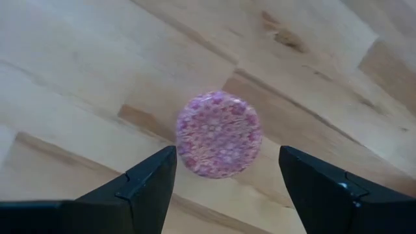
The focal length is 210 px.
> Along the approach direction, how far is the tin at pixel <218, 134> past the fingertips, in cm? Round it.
3 cm.
